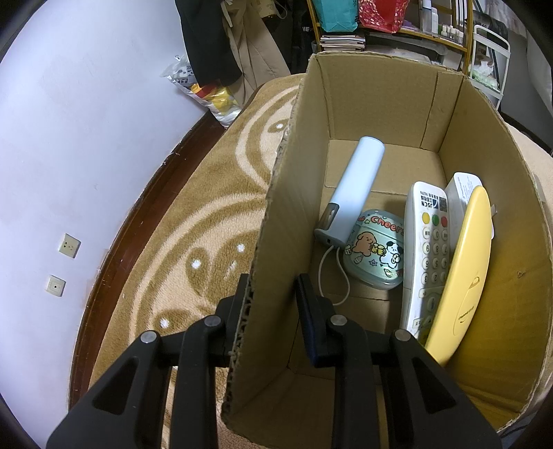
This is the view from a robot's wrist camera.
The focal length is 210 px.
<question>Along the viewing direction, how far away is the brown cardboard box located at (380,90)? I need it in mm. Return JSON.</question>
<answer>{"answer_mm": 148}</answer>
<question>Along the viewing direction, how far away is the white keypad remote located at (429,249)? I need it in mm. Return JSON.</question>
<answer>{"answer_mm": 107}</answer>
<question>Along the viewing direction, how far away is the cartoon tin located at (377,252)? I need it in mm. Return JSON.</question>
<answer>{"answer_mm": 137}</answer>
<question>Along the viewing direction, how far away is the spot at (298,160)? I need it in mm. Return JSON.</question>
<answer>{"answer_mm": 108}</answer>
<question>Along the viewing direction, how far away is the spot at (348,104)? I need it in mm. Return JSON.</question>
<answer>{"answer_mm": 174}</answer>
